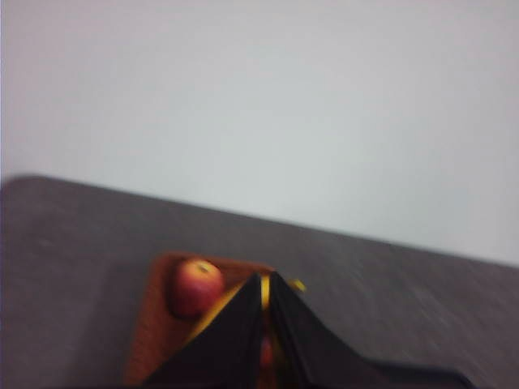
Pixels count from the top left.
<question>What's the round red apple's width?</question>
<answer>8 cm</answer>
<question>distance camera the round red apple</question>
<answer>47 cm</answer>
<question>Say the depth of the woven brown wicker basket.</question>
<answer>42 cm</answer>
